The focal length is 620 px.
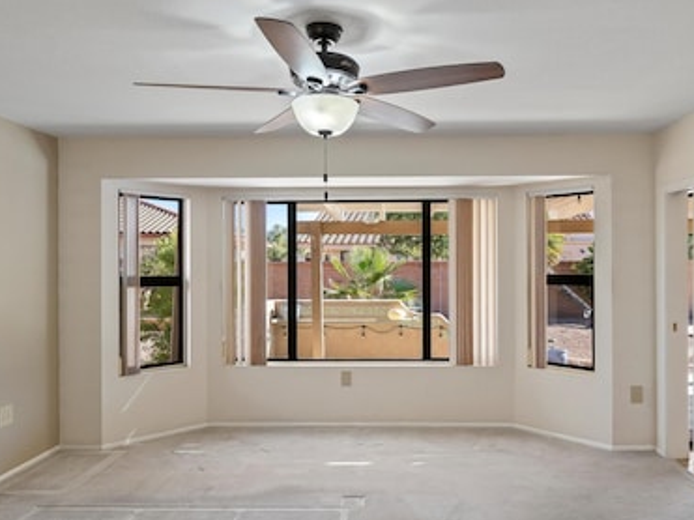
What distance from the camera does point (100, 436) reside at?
481 cm

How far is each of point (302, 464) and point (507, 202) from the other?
272 centimetres

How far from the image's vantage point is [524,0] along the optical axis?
2.28m

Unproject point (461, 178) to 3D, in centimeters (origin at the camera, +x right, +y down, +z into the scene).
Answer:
(89, -62, 478)

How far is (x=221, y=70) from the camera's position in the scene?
3.12 meters

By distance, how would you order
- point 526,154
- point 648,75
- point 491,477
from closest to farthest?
point 648,75
point 491,477
point 526,154

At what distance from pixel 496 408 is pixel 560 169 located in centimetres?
208

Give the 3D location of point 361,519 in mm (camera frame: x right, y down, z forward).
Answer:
(86, 1402, 3345)

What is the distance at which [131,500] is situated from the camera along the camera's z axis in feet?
12.2

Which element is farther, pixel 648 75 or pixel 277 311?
pixel 277 311

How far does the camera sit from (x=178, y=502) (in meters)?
3.67

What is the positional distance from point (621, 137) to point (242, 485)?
143 inches

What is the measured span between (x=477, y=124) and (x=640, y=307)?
1827 millimetres

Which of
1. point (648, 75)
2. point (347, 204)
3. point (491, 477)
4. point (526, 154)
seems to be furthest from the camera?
point (347, 204)

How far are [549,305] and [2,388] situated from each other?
4026 millimetres

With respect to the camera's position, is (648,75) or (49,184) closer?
(648,75)

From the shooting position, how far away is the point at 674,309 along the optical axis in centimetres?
431

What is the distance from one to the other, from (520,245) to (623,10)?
3.00m

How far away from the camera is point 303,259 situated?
229 inches

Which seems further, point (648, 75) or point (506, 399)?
point (506, 399)

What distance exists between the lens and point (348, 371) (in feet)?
17.7

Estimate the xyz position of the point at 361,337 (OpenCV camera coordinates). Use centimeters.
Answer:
(15, 73, 587)

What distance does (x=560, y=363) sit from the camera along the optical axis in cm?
499
